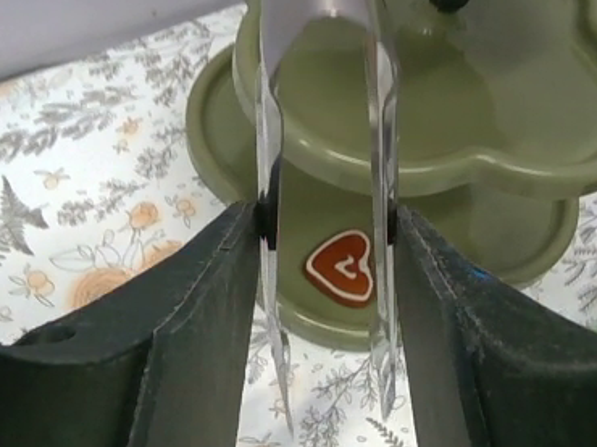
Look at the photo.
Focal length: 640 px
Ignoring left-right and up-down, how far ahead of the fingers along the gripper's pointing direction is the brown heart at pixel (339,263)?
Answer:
0.115 meters
